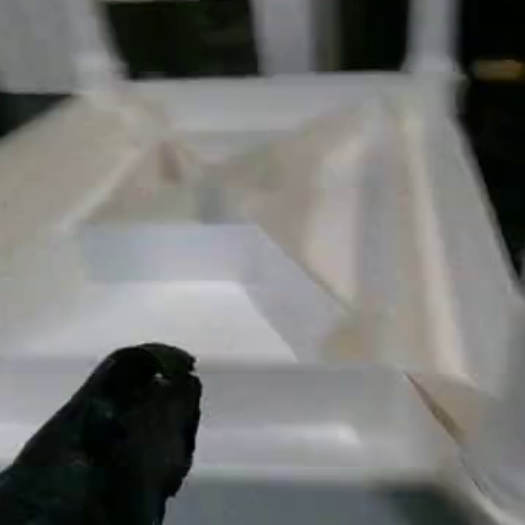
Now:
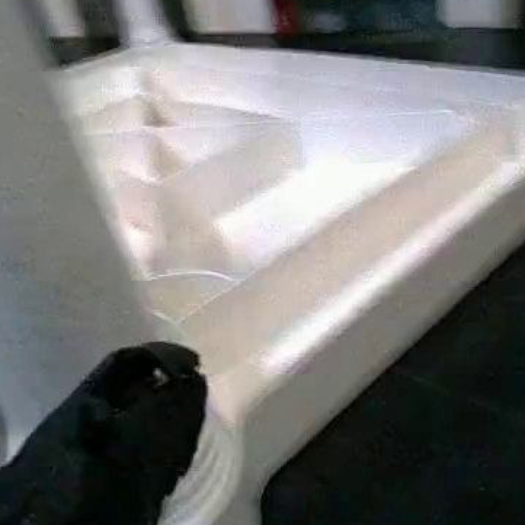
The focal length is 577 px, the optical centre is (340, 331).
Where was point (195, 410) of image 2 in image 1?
on the gripper
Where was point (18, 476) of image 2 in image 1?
on the gripper
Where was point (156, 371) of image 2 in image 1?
on the gripper
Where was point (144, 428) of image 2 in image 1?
on the gripper
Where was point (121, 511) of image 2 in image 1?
on the gripper
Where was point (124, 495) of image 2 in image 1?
on the gripper
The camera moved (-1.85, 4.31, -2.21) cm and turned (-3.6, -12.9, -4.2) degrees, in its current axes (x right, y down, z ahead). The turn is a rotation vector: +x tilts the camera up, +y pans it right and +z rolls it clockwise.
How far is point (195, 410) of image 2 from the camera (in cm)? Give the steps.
Same point in image 1: it moves with the camera, so can't triangulate
Estimated depth: about 9.4 cm
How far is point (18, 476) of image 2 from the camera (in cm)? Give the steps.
Same point in image 1: it moves with the camera, so can't triangulate
Estimated depth: about 6.6 cm
